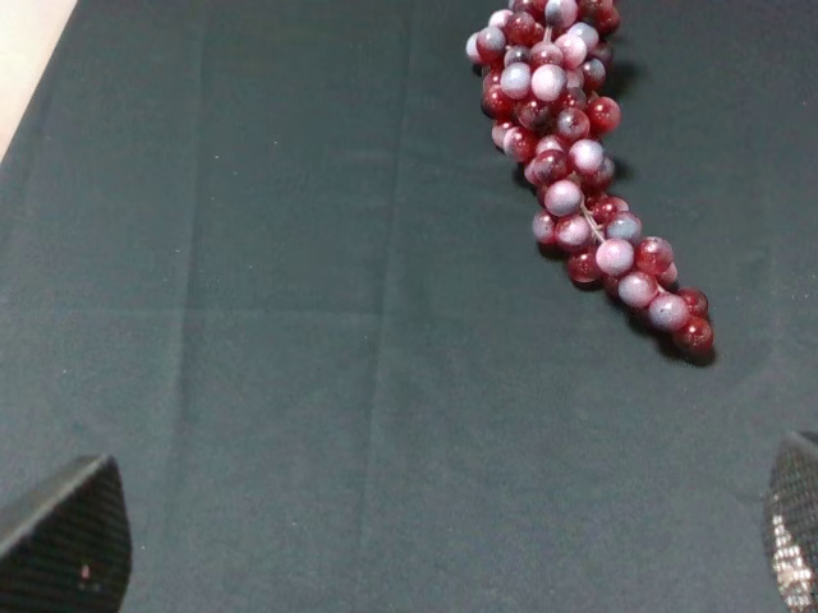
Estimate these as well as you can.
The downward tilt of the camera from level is 59°.
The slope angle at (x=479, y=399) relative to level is 0°.
